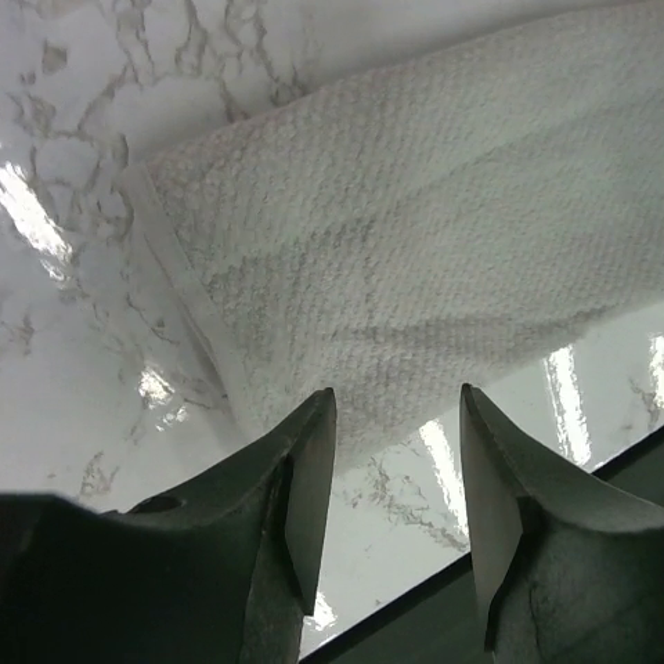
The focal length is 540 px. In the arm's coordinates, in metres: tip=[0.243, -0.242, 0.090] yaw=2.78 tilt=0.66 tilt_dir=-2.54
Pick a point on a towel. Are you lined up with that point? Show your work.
Towel: pixel (390, 238)
Spot straight below the gripper: (332, 336)
Offset right in the image ≈ 0.024 m
Offset up in the image ≈ 0.034 m
Image right, in the arm's axes = (cos(yaw), sin(yaw)) = (cos(2.78), sin(2.78)) = (-0.935, 0.354)
Image up, in the arm's axes = (-sin(yaw), cos(yaw)) = (-0.354, -0.935)
Move = offset right × image right + offset up × image up = 0.024 × (-0.935, 0.354) + 0.034 × (-0.354, -0.935) = (-0.034, -0.023) m
Target = tip + move = (0.243, -0.242) + (-0.034, -0.023) = (0.209, -0.265) m
Distance to move = √((-0.034)² + (-0.023)²) = 0.041 m
Lined up (within 0.02 m)? 0.041 ≥ 0.02, so no
